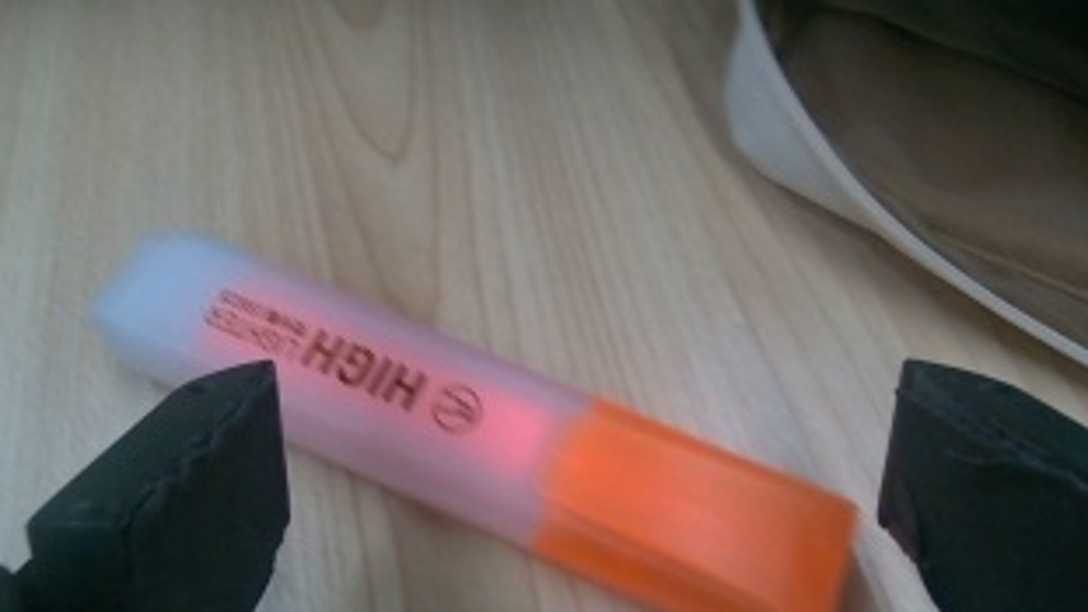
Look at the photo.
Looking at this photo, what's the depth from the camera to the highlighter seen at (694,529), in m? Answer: about 0.099 metres
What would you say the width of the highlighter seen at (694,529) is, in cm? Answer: about 2.3 centimetres
